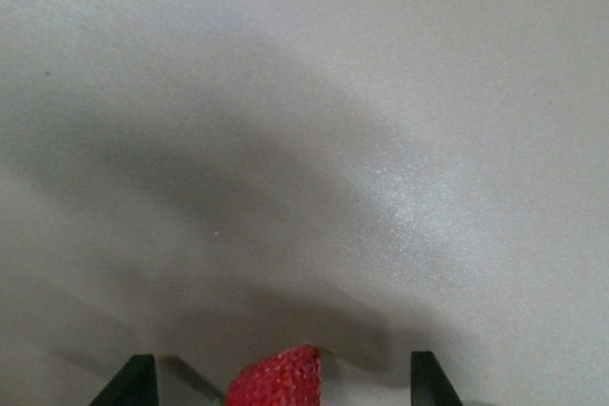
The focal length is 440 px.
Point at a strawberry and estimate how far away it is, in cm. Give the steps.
Pixel: (276, 399)
Edges: (218, 404), (319, 404)
Apparent size = 319 - 218 = 101 px
Actual size ~ 3.1 cm
Depth = focal length * actual size / apparent size = 440 * 3.1 / 101 = 13.5 cm
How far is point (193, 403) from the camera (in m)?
0.15
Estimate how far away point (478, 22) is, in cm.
14.0
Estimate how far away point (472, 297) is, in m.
0.15
